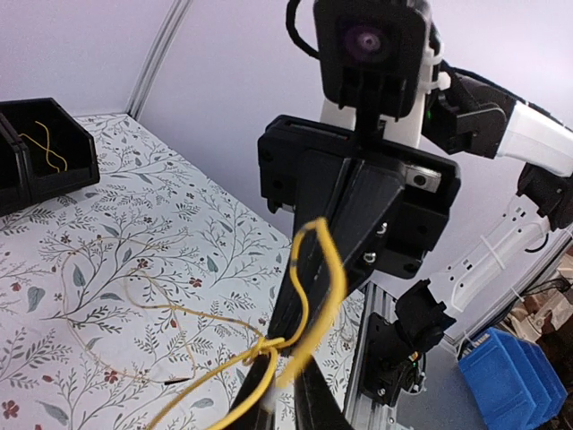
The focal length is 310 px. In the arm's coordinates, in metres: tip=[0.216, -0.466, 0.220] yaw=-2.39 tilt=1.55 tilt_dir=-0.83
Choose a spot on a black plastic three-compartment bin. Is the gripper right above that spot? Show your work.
Black plastic three-compartment bin: pixel (30, 181)
Where the gripper would land: below the picture
Gap right in the picture: about -0.256 m
Gap up in the picture: about 0.205 m
Picture right, in the arm's axes = (cos(yaw), sin(yaw)) = (cos(-2.39), sin(-2.39)) = (-0.731, -0.683)
Picture up, in the arm's axes = (-sin(yaw), cos(yaw)) = (0.683, -0.731)
Move = gap right * picture right + gap up * picture up = -0.256 * (-0.731, -0.683) + 0.205 * (0.683, -0.731) = (0.327, 0.025) m
New position = tip + move = (0.216, -0.466) + (0.327, 0.025) = (0.543, -0.441) m
Length of the move = sqrt(0.327^2 + 0.025^2) = 0.328 m
Lined up (within 0.02 m)? 0.328 >= 0.02, so no
